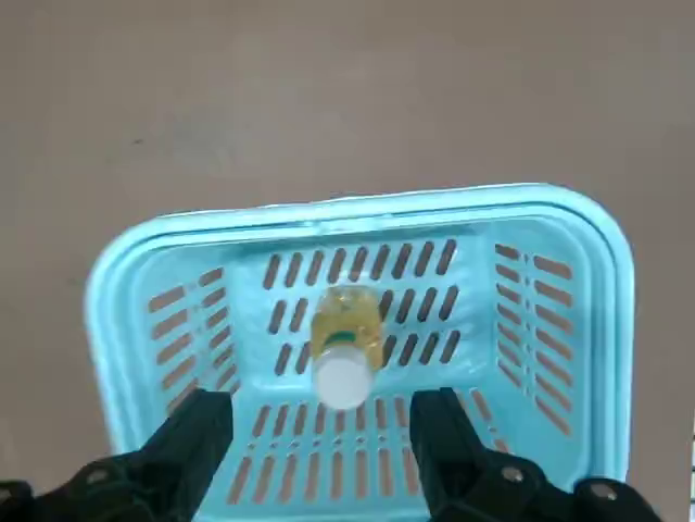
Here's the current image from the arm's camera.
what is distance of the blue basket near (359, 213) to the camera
239 mm
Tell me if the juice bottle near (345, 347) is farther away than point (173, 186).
nope
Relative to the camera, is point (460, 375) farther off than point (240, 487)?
yep
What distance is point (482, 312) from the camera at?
426 mm
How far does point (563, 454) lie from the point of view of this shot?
301 mm
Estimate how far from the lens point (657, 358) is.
435 mm
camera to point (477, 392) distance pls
418 mm
